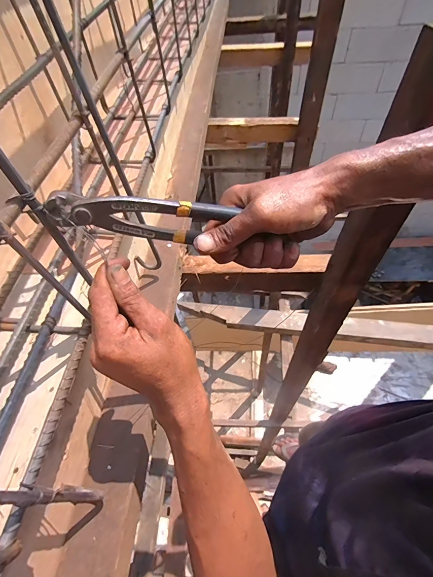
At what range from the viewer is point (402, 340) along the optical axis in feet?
4.747

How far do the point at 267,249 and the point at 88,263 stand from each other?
269 millimetres

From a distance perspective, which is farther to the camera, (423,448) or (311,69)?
(311,69)

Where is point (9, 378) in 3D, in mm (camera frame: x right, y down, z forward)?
(-235, 102, 344)

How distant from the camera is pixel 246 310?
1629 mm

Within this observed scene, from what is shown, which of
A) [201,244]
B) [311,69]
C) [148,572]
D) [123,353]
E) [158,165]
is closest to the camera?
[123,353]

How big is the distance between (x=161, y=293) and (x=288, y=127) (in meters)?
0.762

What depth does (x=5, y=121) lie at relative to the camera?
1.394ft

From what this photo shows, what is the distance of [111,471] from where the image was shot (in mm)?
374

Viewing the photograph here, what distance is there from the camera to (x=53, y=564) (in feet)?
1.037

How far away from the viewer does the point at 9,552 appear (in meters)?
0.220

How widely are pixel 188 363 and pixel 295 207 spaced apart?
16.1 cm

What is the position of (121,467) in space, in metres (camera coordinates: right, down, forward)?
(-0.117, 0.221, 0.374)

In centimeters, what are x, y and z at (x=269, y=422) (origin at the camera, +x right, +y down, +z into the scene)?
(23.4, 59.3, 134.0)

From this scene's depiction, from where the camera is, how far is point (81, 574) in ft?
1.048

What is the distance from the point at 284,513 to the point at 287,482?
10.6 centimetres

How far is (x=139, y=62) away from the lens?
826 mm

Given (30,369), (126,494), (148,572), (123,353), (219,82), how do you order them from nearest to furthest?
1. (123,353)
2. (30,369)
3. (126,494)
4. (148,572)
5. (219,82)

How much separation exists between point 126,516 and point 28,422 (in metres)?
0.160

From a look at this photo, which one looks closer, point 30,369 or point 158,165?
point 30,369

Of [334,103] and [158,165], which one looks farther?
[334,103]

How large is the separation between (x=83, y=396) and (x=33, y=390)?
65mm

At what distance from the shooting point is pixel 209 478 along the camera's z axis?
0.278m
